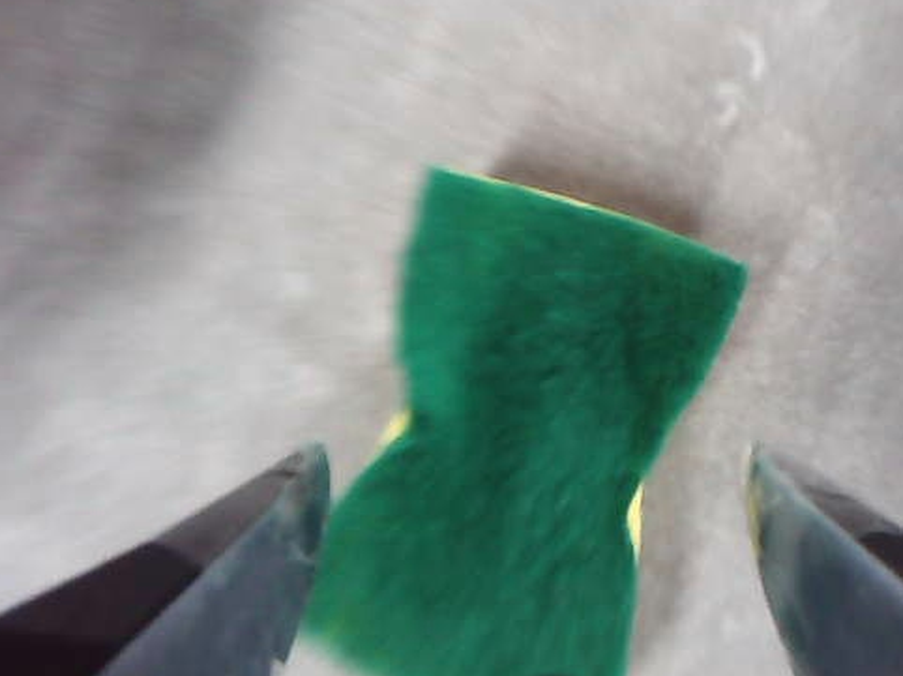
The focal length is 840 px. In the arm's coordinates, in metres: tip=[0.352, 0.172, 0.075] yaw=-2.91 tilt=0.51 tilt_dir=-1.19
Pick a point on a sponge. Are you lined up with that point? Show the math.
Sponge: pixel (564, 324)
Spot straight below the gripper: (551, 456)
Error right in the picture ≈ 0.002 m
Error up in the picture ≈ 0.025 m
Picture right, in the arm's axes = (cos(yaw), sin(yaw)) = (cos(-2.91), sin(-2.91)) = (-0.973, -0.230)
Picture up, in the arm's axes = (-sin(yaw), cos(yaw)) = (0.230, -0.973)
Move = error right × picture right + error up × picture up = 0.002 × (-0.973, -0.230) + 0.025 × (0.230, -0.973) = (0.004, -0.025) m
Goal = tip + move = (0.352, 0.172) + (0.004, -0.025) = (0.356, 0.147) m
Distance to move = √(0.004² + (-0.025)²) = 0.025 m
Lined up (within 0.02 m)? 0.025 ≥ 0.02, so no
